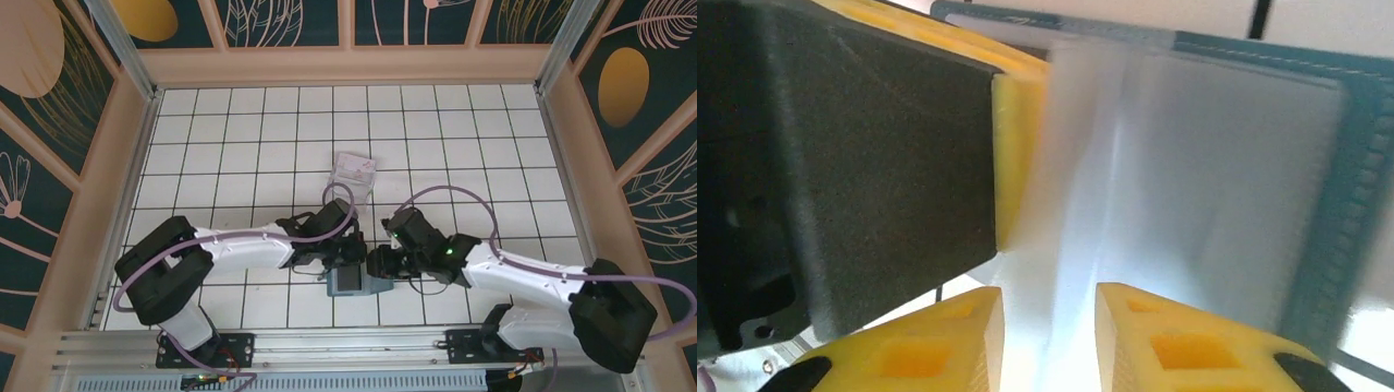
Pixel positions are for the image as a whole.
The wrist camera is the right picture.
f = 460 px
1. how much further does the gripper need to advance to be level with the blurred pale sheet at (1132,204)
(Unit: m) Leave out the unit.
0.046
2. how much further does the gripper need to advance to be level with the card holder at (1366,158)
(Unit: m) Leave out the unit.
0.023
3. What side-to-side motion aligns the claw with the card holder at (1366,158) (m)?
right: 0.073
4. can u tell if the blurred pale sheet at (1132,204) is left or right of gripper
right
